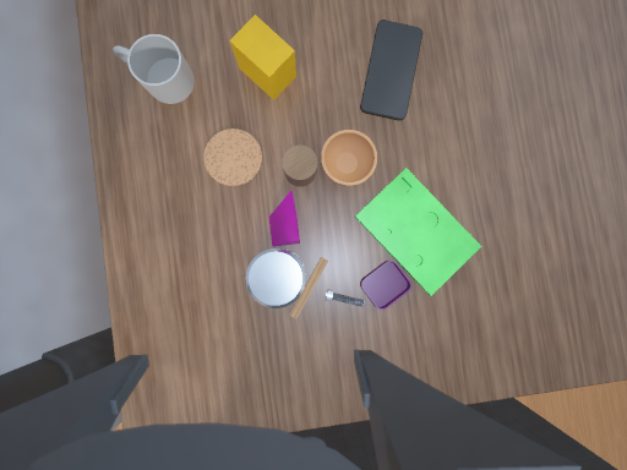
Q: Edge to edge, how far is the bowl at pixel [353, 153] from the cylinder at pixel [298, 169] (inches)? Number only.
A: 0.3
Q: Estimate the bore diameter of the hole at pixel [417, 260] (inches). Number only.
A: 0.7
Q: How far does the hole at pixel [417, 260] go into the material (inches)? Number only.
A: 0.2
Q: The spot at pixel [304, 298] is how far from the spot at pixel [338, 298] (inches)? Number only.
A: 2.0
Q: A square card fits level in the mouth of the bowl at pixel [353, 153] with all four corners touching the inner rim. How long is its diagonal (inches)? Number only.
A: 2.9
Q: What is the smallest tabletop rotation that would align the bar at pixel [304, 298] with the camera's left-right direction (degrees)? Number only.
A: 61
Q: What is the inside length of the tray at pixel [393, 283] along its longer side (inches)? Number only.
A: 2.4
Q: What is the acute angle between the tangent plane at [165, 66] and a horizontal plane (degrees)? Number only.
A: 1
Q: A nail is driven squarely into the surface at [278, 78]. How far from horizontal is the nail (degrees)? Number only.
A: 0
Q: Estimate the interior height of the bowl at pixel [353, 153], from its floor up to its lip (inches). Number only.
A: 1.3
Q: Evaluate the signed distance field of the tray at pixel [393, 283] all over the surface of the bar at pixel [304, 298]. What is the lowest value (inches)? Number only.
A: 2.3
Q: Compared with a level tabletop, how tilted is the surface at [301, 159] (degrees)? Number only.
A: 0
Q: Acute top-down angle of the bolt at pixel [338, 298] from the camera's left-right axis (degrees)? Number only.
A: 13
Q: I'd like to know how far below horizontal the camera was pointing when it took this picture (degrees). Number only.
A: 87
